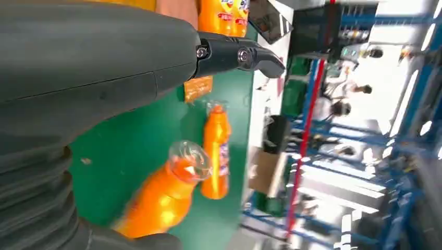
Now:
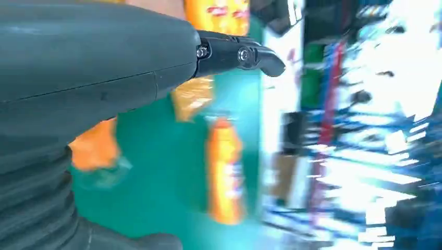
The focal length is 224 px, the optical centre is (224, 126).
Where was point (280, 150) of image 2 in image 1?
[262, 146]
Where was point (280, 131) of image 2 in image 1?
[264, 130]
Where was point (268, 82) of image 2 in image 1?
[257, 83]
